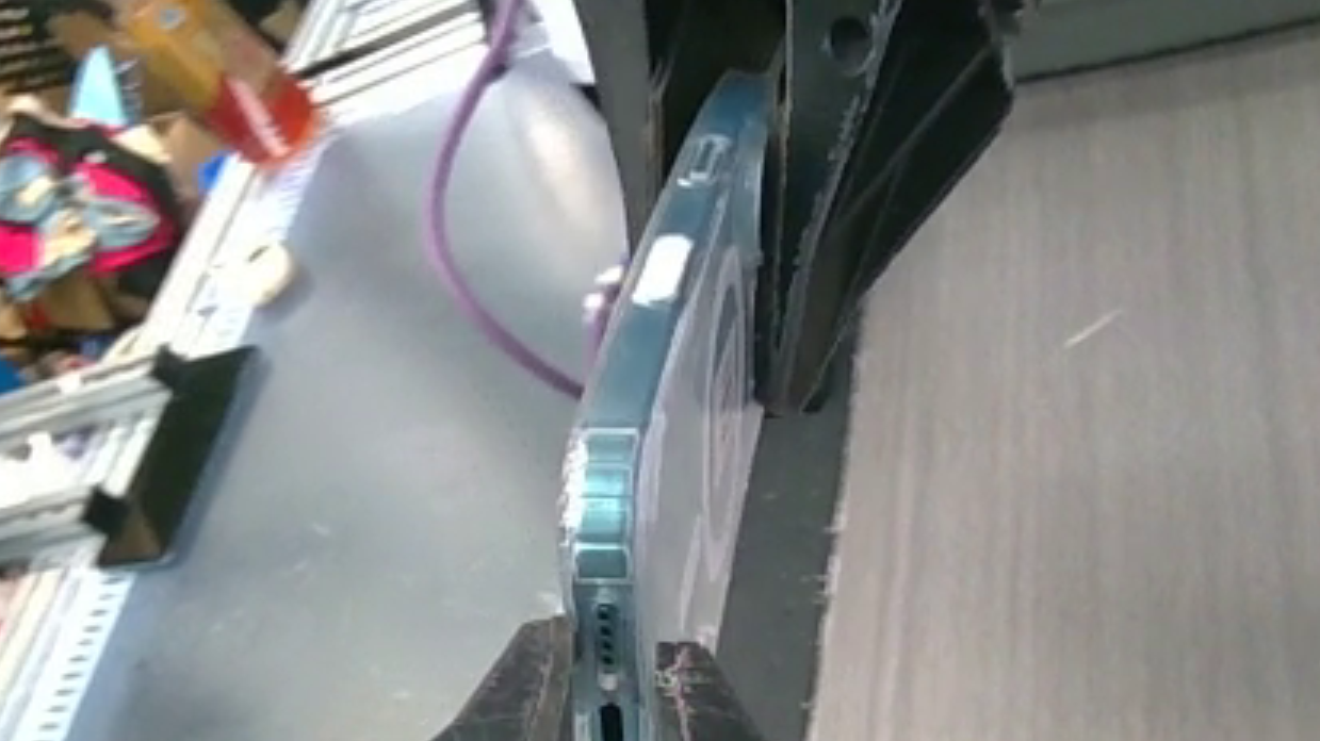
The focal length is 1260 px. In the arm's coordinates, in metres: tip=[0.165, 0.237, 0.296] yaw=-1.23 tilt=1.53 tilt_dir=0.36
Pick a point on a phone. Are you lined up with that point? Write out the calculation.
Phone: at (666, 439)
Where the gripper would land if it went straight down: (614, 670)
Gap right in the picture ≈ 0.011 m
Gap up in the picture ≈ 0.027 m
Picture right, in the arm's axes = (cos(yaw), sin(yaw)) = (cos(-1.23), sin(-1.23)) = (0.334, -0.942)
Picture up, in the arm's axes = (-sin(yaw), cos(yaw)) = (0.942, 0.334)
Move = gap right × picture right + gap up × picture up = 0.011 × (0.334, -0.942) + 0.027 × (0.942, 0.334) = (0.029, -0.001) m
New position = tip + move = (0.165, 0.237) + (0.029, -0.001) = (0.194, 0.236) m
Length of the move = √(0.029² + (-0.001)²) = 0.029 m
Lined up (within 0.02 m)? 0.029 ≥ 0.02, so no
